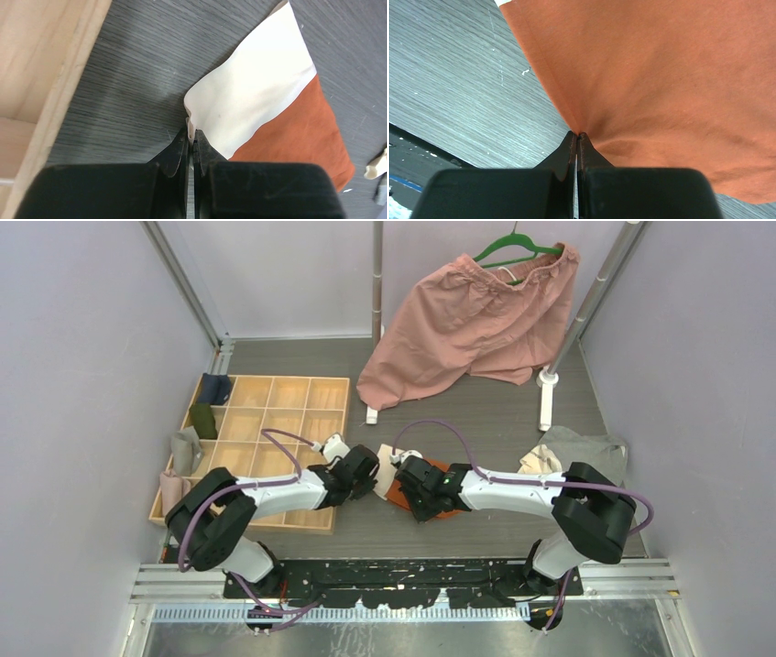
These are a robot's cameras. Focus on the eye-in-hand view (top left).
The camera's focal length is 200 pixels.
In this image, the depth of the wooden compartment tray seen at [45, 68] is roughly 3.8 inches.
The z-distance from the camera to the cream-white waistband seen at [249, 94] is 6.4 inches.
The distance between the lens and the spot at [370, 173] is 13.9 inches.
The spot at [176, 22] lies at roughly 4.8 inches from the camera.
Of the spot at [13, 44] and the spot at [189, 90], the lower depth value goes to the spot at [13, 44].
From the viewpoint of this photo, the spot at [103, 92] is 4.6 inches away.
